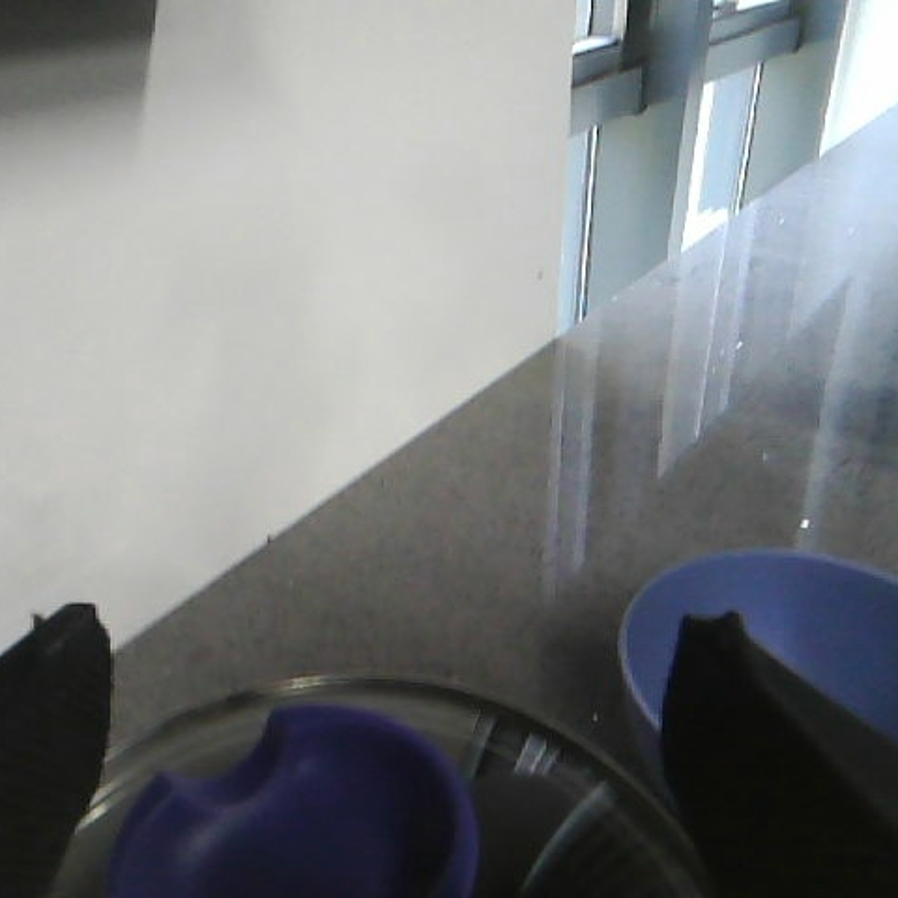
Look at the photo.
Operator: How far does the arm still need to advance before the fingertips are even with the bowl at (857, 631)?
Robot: About 252 mm.
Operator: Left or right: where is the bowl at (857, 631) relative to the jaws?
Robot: Right.
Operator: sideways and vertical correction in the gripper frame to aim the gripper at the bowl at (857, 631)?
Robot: Right by 208 mm, down by 164 mm.
